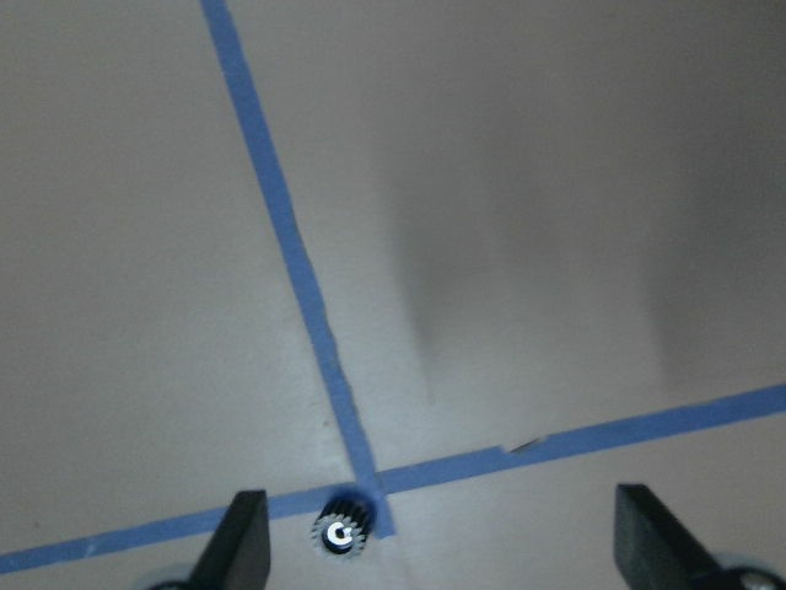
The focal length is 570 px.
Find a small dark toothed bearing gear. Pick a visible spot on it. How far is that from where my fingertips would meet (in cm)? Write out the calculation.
Where the fingertips would meet: pixel (437, 500), depth ≈ 16.0 cm
Small dark toothed bearing gear: pixel (342, 527), depth ≈ 22.6 cm
Ahead = object depth − fingertip depth = 22.6 − 16.0 = 6.6 cm
Right of the fingertips ≈ -3.3 cm
Down from the fingertips ≈ 3.4 cm
Straight-line distance = √(ahead² + right² + down²) = √(6.6² + (-3.3)² + 3.4²) = 8.1 cm
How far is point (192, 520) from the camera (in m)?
0.247
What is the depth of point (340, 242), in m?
0.212
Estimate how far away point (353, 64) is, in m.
0.199
